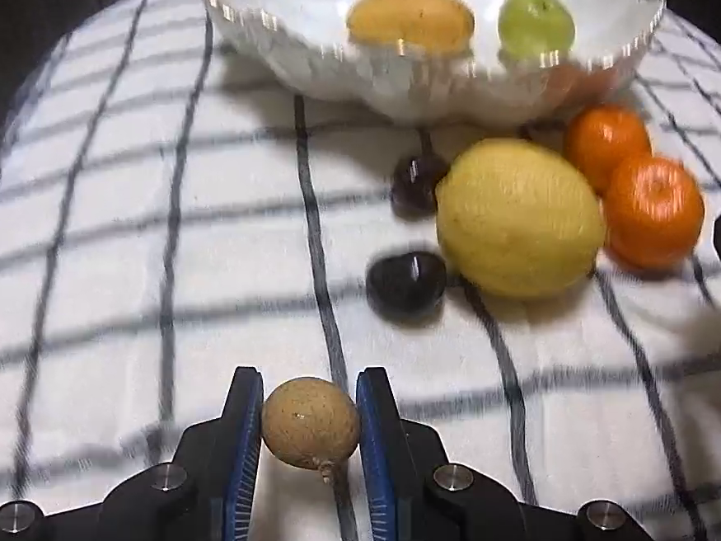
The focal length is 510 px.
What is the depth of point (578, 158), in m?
0.211
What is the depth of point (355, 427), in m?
0.107
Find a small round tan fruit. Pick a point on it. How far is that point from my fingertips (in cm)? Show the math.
Where the fingertips would meet: pixel (308, 385), depth ~ 13.1 cm
Small round tan fruit: pixel (311, 421), depth ~ 10.3 cm
Ahead = object depth - fingertip depth = 10.3 - 13.1 = -2.8 cm
Right of the fingertips ~ 0.1 cm
Down from the fingertips ~ 0.1 cm
Total distance = sqrt(ahead**2 + right**2 + down**2) = sqrt((-2.8)**2 + 0.1**2 + 0.1**2) = 2.8 cm
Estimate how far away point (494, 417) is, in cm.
15.3
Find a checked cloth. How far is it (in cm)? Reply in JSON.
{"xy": [151, 271], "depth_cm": 20.1}
